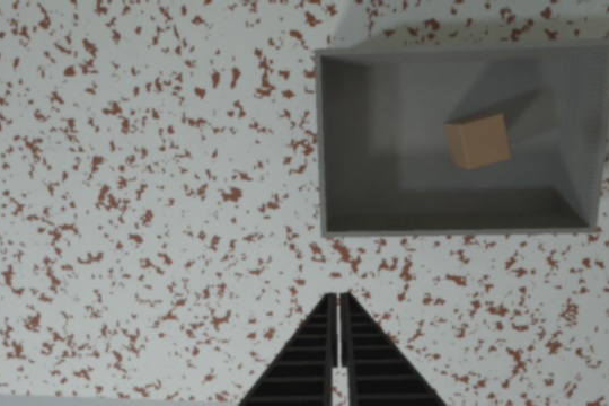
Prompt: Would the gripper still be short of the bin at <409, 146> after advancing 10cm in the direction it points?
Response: Yes

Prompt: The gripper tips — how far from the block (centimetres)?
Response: 18.5cm

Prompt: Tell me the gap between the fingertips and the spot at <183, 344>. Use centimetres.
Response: 29.3cm

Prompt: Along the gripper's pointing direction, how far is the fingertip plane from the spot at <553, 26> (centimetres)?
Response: 18.7cm

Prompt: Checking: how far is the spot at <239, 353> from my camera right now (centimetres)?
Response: 39.1cm

